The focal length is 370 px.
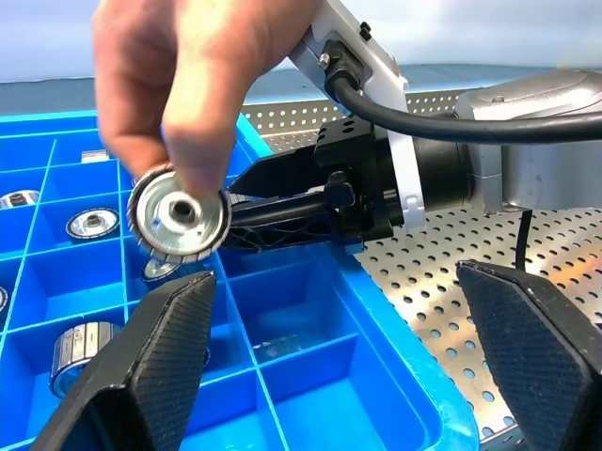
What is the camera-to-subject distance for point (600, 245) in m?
0.37

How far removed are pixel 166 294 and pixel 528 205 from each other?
5.61 inches

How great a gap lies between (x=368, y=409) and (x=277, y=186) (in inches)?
4.97

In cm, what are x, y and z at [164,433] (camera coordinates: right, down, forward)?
(-2.6, 3.9, 7.0)

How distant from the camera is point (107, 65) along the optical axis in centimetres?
13.2

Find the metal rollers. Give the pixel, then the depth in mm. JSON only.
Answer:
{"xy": [180, 212], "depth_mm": 139}

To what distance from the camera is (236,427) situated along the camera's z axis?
184mm

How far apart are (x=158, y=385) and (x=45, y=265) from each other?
0.20m

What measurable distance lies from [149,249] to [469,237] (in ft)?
1.05

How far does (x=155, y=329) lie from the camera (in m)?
0.07

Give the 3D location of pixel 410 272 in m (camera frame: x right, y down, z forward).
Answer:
(0.095, 0.036, 0.319)

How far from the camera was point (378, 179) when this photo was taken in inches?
6.34

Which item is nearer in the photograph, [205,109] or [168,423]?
[168,423]

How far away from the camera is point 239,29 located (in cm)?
10.8

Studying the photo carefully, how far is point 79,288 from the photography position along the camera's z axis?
0.24m

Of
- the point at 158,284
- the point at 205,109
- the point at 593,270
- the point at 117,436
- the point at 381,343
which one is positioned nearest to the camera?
the point at 117,436

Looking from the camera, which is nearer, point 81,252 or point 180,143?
point 180,143

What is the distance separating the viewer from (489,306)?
8.8 cm
